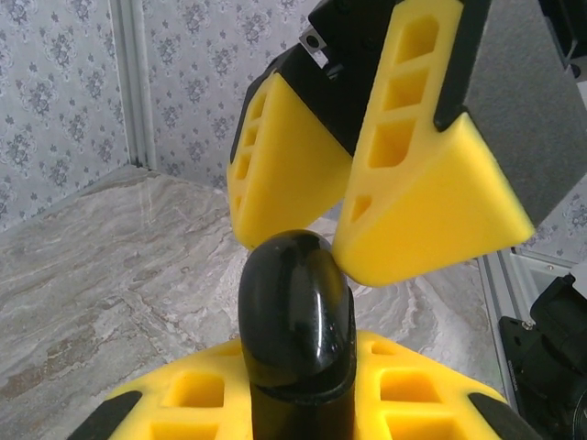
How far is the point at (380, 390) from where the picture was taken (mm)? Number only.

65

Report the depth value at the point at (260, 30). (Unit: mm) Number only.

625

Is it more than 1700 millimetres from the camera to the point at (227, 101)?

no

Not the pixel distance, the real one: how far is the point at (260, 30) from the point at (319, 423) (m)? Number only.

0.68

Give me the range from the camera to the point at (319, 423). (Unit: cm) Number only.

6

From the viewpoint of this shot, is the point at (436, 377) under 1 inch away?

no

